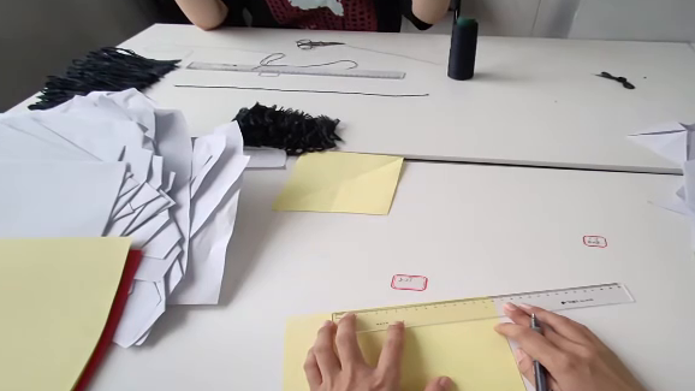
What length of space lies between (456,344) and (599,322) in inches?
5.99

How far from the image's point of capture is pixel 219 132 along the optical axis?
1.797 ft

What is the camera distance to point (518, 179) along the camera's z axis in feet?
1.713

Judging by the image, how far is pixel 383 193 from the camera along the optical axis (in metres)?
0.525

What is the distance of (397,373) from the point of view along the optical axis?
26.9 cm

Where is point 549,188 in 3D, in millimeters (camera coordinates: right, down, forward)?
(273, -19, 504)

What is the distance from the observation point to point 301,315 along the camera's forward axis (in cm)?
36.7

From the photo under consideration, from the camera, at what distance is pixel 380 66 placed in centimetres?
86.8

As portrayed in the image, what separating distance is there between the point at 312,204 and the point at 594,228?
13.97 inches

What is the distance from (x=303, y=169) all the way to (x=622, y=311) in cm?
46.9

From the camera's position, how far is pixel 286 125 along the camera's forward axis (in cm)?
64.8

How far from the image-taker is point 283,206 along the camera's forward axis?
1.712 feet

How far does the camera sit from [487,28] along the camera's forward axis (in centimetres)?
168.1

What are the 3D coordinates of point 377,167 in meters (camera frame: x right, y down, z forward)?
(0.044, -0.048, 0.574)

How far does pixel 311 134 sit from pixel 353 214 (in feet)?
0.651

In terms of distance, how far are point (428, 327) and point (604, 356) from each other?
160 mm

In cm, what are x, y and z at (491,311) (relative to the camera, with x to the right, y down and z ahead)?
(14.1, 14.6, 33.8)
